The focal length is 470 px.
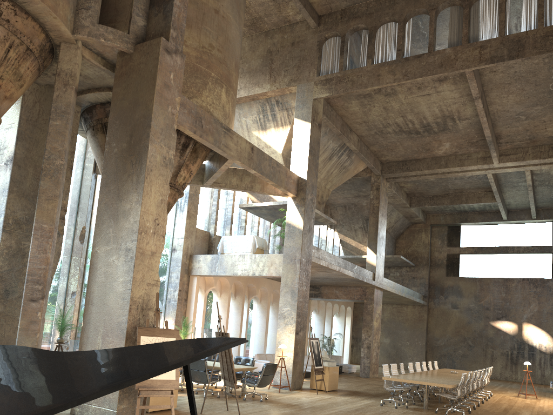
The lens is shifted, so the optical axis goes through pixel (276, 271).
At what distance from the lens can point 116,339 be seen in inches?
299

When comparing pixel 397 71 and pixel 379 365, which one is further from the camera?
pixel 379 365

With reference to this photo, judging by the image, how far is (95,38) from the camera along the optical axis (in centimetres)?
813

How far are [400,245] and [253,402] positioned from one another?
20.9 m

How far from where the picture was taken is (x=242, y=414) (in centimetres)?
919

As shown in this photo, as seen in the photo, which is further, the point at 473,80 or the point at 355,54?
the point at 355,54

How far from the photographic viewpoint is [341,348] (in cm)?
2800

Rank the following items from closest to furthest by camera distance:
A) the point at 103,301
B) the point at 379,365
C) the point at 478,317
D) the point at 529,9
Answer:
the point at 103,301
the point at 529,9
the point at 478,317
the point at 379,365

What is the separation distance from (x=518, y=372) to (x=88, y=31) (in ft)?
83.9

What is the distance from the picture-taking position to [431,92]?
1472cm

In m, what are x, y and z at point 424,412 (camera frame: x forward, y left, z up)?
(11.48, -3.57, -3.39)

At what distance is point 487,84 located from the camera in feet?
46.0

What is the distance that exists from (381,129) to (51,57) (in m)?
12.1

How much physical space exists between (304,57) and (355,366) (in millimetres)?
13547

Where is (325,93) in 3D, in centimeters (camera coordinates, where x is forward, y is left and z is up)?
(1438, -150, 541)

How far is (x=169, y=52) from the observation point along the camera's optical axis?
830 cm

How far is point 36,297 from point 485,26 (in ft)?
41.6

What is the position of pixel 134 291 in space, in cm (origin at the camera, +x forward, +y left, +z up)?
(766, 229, -32)

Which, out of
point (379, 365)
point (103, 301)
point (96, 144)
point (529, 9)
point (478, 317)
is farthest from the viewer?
point (379, 365)

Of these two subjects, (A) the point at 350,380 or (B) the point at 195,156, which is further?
(A) the point at 350,380

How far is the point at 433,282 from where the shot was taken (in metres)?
28.4

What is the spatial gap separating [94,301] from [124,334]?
3.13 ft

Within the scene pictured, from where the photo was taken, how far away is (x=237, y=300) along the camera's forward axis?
1903cm
